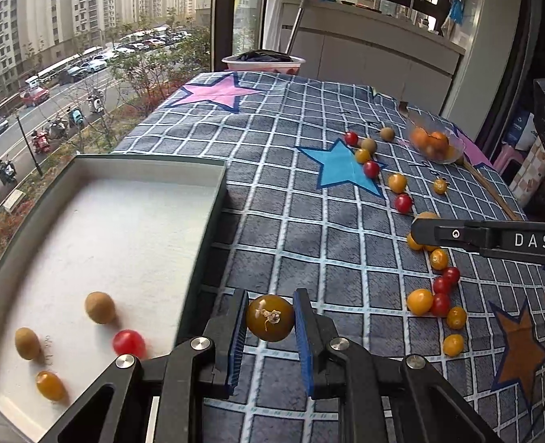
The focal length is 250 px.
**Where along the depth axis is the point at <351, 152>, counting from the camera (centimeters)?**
34.6 cm

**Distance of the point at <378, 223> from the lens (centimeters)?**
25.2 cm

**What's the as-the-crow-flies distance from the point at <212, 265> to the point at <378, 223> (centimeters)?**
17.4 cm

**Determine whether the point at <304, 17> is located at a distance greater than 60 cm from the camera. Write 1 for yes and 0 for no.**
1

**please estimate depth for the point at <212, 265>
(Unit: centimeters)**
20.1 cm

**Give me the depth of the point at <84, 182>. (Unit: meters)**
0.252 m

